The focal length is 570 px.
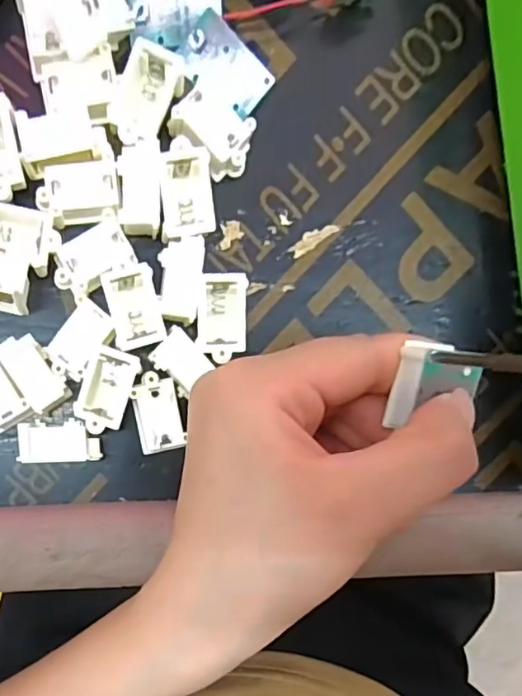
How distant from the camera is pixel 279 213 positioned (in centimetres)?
24.0

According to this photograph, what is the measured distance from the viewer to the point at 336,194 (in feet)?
0.805

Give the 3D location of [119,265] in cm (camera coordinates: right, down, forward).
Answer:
(-5.0, -2.5, 20.8)

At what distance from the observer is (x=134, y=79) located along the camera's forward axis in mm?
221

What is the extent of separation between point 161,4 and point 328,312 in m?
0.118

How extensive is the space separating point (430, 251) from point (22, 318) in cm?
15.6

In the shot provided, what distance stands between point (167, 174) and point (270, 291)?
5.5 cm

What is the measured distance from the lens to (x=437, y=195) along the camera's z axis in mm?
254

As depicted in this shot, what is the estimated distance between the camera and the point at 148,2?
9.12 inches

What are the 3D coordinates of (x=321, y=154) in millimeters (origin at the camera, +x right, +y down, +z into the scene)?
(18, -64, 246)

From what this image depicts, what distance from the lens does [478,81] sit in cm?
26.0

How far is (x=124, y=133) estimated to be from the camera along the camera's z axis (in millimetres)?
217

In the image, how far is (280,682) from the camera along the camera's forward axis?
26.6 centimetres

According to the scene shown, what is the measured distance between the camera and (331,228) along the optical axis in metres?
0.244

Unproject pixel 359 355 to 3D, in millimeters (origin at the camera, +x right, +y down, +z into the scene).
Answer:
(28, 5, 182)
